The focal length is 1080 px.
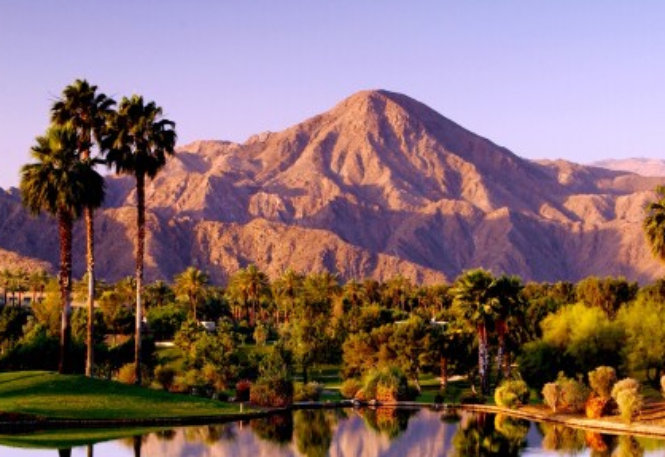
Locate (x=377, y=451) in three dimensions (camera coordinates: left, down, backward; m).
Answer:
(-2.62, 12.87, -62.03)

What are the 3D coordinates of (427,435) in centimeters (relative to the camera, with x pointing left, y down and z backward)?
(-617, 1349, -6990)

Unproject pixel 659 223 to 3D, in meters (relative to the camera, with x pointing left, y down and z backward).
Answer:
(-22.31, -0.33, -72.94)

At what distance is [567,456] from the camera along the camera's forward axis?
59535 mm

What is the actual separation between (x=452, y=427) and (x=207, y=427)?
55.5 ft

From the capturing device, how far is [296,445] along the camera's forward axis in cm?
6482

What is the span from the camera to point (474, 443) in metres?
65.7

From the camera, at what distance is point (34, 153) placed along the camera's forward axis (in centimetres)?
8076

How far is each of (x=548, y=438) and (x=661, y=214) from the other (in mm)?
17720

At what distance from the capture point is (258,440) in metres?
66.2

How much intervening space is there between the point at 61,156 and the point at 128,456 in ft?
98.3

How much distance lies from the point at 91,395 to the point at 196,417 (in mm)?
7404

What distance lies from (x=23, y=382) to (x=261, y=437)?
19850 millimetres

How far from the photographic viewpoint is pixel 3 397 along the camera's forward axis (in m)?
74.7

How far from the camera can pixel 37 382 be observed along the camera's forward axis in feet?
253

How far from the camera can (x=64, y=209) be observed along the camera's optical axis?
79.6 metres

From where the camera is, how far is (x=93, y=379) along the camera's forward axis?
258ft

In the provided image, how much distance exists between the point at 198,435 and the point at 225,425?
6496mm
